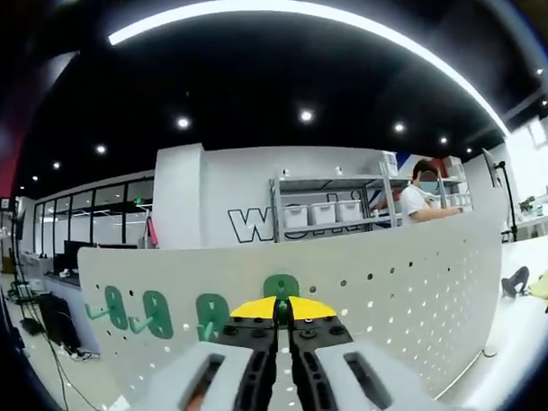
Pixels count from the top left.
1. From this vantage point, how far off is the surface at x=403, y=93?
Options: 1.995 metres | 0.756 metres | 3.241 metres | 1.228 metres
1.995 metres
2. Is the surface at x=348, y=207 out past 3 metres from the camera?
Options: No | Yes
No
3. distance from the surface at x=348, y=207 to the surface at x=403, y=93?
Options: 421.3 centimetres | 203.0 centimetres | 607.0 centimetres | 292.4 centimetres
203.0 centimetres
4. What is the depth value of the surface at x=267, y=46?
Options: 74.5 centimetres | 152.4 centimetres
152.4 centimetres
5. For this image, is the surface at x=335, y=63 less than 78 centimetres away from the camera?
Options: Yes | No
No
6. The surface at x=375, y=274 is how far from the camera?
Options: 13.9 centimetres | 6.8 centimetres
13.9 centimetres
